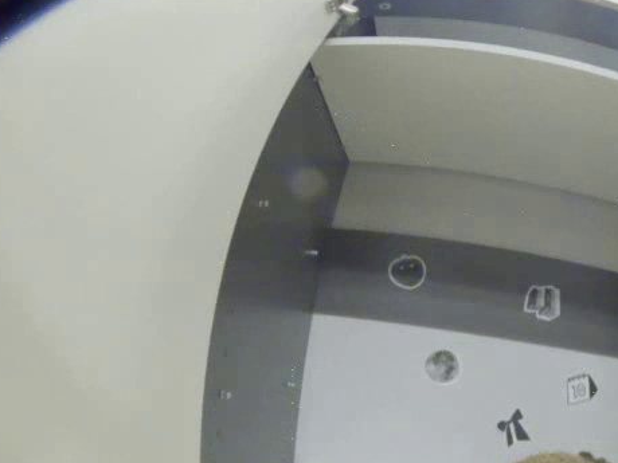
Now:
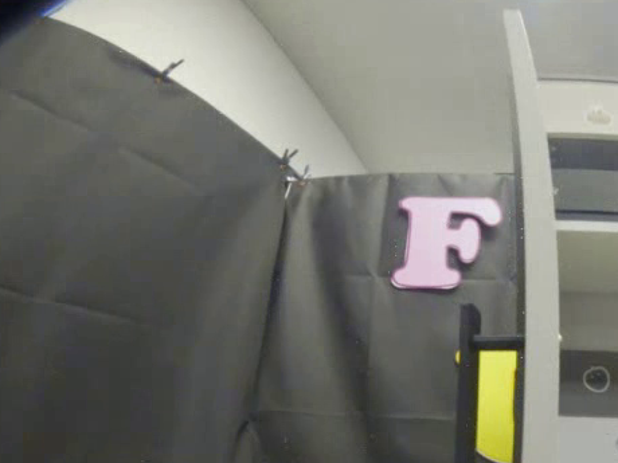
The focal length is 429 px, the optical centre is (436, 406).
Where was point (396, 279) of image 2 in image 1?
hidden
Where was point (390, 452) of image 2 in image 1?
hidden
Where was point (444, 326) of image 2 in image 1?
hidden
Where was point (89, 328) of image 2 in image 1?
out of view
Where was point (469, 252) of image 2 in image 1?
hidden
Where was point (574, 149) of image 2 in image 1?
out of view
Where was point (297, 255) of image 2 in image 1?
hidden
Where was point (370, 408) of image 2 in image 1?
hidden
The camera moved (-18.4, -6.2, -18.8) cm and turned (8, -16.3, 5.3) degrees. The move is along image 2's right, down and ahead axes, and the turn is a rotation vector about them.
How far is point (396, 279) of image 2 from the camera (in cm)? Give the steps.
Same point in image 1: hidden, so can't triangulate
Depth ≈ 110.9 cm
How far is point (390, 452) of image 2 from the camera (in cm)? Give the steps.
Same point in image 1: hidden, so can't triangulate
Depth ≈ 106.3 cm
